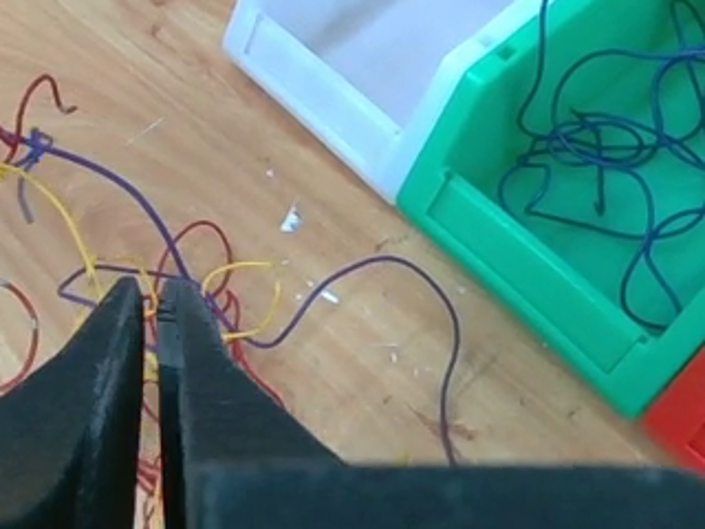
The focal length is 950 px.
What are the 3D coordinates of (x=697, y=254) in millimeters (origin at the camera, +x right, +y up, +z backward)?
(133, 5, -401)

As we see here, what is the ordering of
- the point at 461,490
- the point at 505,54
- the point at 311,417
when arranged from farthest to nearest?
the point at 505,54 → the point at 311,417 → the point at 461,490

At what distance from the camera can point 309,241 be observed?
0.427 meters

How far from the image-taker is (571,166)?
0.423 meters

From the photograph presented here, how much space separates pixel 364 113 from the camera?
15.74 inches

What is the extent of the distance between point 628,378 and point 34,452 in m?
0.294

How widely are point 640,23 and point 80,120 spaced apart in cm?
26.7

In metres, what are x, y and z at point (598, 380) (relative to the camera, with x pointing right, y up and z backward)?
(0.083, -0.039, -0.354)

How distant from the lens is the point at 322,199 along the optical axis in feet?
1.433

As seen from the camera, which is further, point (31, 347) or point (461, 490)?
point (31, 347)

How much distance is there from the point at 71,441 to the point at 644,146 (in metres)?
0.377

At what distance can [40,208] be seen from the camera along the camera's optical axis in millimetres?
451

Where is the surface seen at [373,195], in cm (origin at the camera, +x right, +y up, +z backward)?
(0.8, 3.2, -43.5)

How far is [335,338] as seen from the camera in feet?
1.332

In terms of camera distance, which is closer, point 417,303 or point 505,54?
point 505,54

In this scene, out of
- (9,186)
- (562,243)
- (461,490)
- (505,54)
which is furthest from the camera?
(9,186)

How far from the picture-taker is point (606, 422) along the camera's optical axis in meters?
0.381

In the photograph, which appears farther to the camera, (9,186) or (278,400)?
(9,186)

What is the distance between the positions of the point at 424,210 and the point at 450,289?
0.041 metres

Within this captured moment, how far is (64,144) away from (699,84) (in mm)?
298

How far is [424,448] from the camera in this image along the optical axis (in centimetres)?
38.2

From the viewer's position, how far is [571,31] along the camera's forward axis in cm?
37.3

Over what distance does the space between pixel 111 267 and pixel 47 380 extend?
0.342 metres
